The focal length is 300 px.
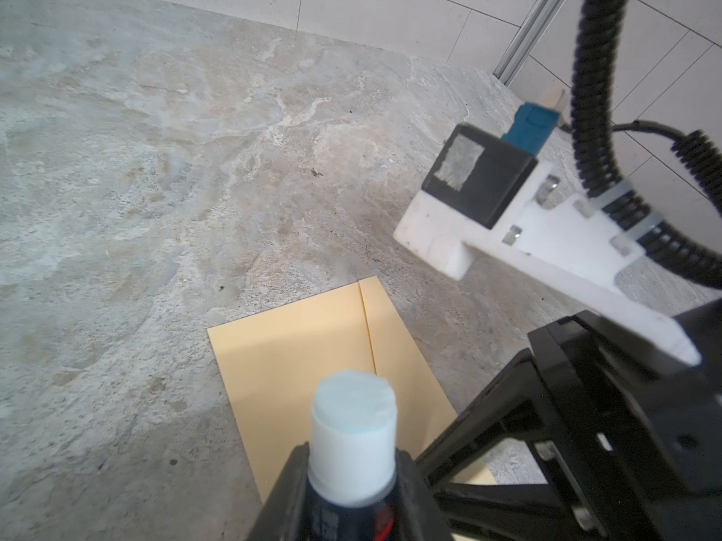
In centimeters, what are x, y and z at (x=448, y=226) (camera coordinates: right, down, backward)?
(3.1, -1.4, -11.3)

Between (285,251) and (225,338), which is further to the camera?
(285,251)

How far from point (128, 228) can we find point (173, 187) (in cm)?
4.2

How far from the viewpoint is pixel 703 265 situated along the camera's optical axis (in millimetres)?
100

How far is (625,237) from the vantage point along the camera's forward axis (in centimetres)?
10.4

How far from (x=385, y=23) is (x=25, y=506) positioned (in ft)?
2.058

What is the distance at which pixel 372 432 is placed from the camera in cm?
7.0

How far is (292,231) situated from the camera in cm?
21.0

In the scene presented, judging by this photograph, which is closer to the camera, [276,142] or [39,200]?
[39,200]

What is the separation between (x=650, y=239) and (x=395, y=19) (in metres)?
0.551

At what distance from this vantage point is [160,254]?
16.5cm

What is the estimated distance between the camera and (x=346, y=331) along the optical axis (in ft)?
0.587

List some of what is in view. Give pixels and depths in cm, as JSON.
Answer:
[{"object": "dark glue stick", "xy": [353, 435], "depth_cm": 6.9}]

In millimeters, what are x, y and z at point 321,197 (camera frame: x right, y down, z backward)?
(-33, -53, -242)

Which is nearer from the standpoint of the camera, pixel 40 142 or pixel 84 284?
pixel 84 284

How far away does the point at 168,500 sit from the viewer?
0.108 metres

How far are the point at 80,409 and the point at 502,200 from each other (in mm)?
177

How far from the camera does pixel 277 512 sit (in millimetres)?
64
